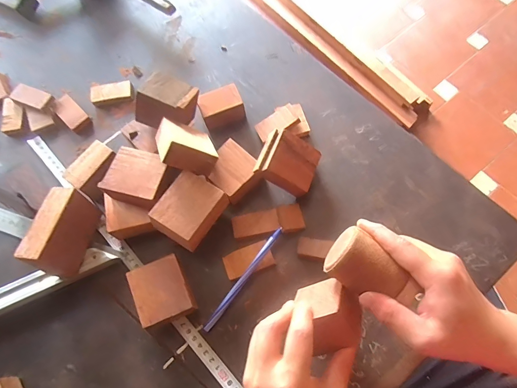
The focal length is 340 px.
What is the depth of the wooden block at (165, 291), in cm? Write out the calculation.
Endpoints: (147, 263), (170, 321)
Physical size ≈ 6.8 cm
Apparent size = √((170 - 147)² + (321 - 263)²) = 62 px
Depth = focal length · physical size / apparent size = 340 · 6.8 / 62 = 37.3 cm
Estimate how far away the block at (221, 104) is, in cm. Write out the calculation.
Endpoints: (201, 115), (242, 100)
Physical size ≈ 5.7 cm
Apparent size = √((242 - 201)² + (115 - 100)²) = 44 px
Depth = focal length · physical size / apparent size = 340 · 5.7 / 44 = 44.0 cm
